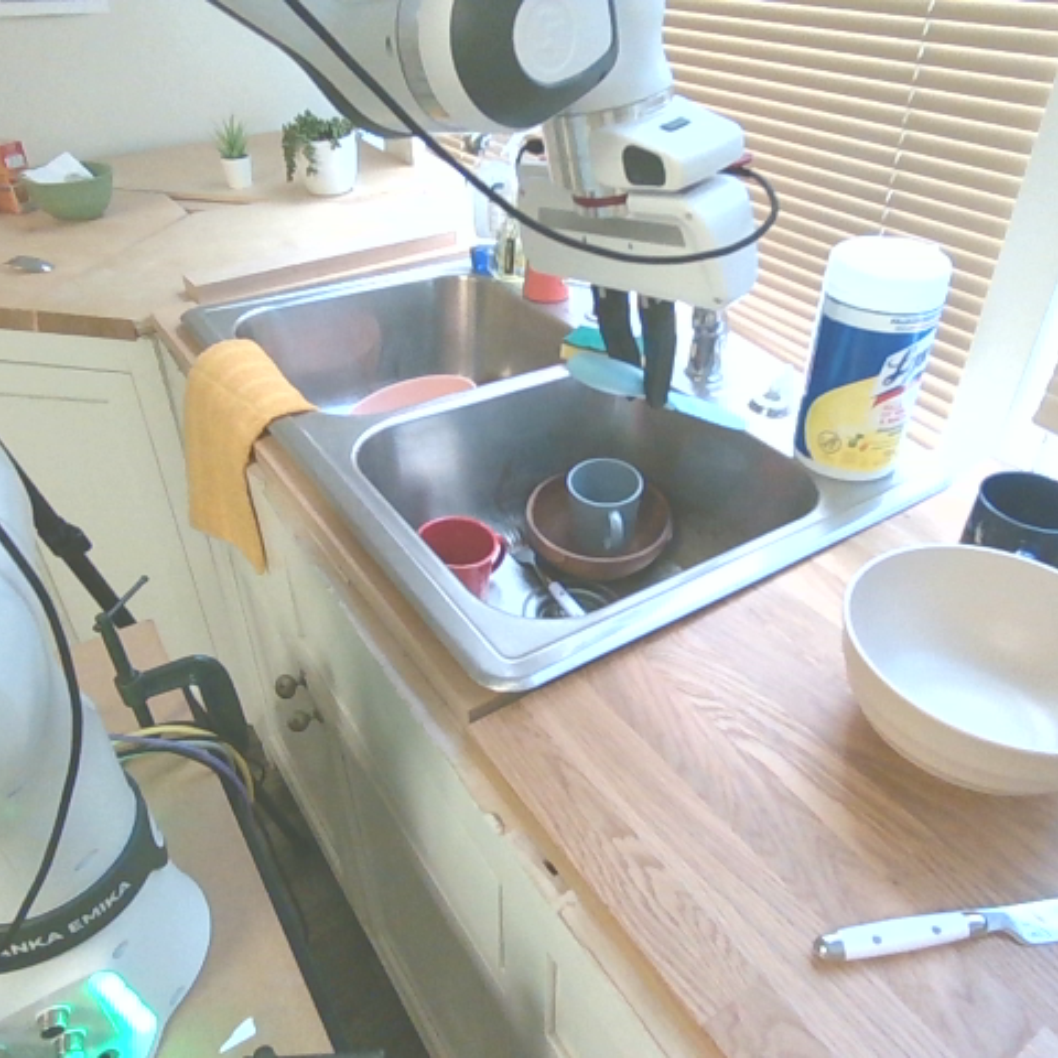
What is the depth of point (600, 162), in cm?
52.6
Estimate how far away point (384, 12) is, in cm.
46.1
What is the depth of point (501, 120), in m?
0.46
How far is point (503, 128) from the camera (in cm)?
47.3
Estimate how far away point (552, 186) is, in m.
0.60
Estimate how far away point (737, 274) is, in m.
0.53
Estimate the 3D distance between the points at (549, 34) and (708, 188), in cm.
12.9
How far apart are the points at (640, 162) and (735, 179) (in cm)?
5.8
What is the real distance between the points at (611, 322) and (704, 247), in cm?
12.4
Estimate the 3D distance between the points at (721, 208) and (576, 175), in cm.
9.5
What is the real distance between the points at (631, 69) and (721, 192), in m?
0.09
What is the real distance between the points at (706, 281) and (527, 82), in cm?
16.5
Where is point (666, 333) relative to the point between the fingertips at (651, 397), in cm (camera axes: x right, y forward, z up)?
0.4, -5.1, 3.8
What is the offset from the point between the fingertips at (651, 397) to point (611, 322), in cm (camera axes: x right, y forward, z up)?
-3.3, -2.9, 5.1
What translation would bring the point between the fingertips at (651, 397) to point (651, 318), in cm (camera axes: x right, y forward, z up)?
-0.9, -6.4, 4.6
